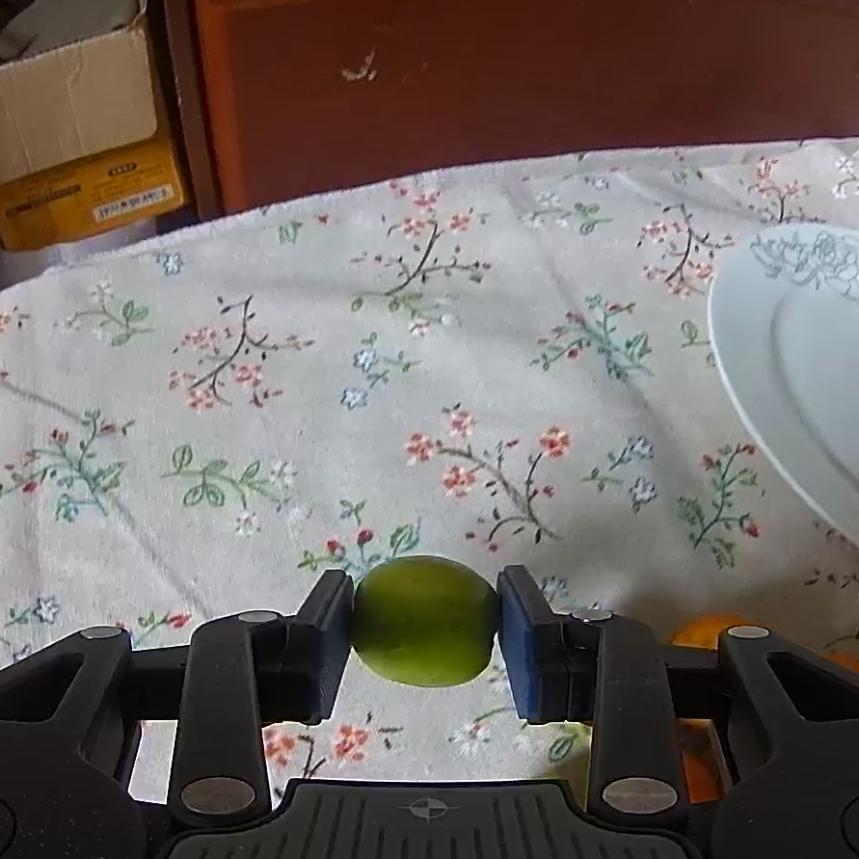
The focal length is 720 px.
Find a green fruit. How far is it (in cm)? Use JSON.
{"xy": [426, 619], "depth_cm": 14.2}
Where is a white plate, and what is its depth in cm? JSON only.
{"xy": [817, 314], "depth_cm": 28.5}
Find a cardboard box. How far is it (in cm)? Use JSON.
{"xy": [67, 135], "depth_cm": 35.4}
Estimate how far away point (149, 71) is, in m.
0.347
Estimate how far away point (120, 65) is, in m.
0.339
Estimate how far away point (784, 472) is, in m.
0.218
